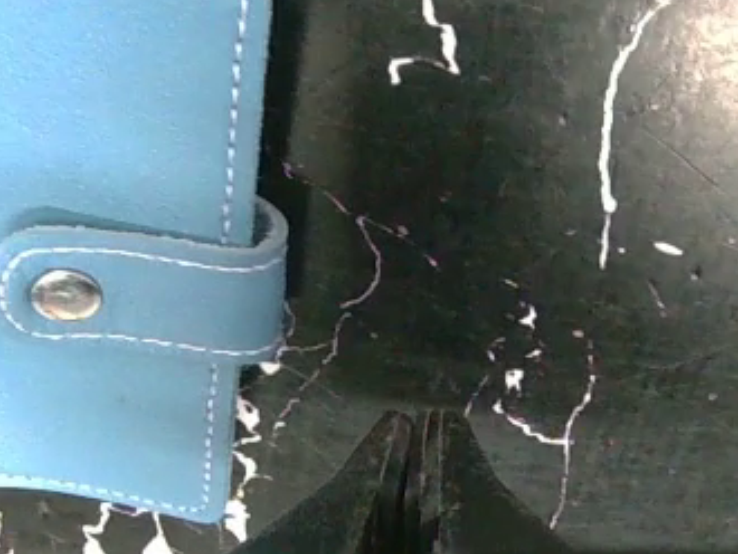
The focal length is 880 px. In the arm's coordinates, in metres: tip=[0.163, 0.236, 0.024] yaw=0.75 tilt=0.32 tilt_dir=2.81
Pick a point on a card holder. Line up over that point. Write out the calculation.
Card holder: pixel (5, 63)
Where the gripper would land: (426, 385)
Error right in the image ≈ -0.049 m
Error up in the image ≈ 0.062 m
Image right, in the arm's axes = (cos(yaw), sin(yaw)) = (cos(0.75), sin(0.75)) = (0.732, 0.682)
Image up, in the arm's axes = (-sin(yaw), cos(yaw)) = (-0.682, 0.732)
Move = error right × image right + error up × image up = -0.049 × (0.732, 0.682) + 0.062 × (-0.682, 0.732) = (-0.078, 0.012) m
Target = tip + move = (0.163, 0.236) + (-0.078, 0.012) = (0.085, 0.248) m
Length of the move = √((-0.078)² + 0.012²) = 0.079 m
Lined up before moving (within 0.02 m)? 0.079 ≥ 0.02, so no
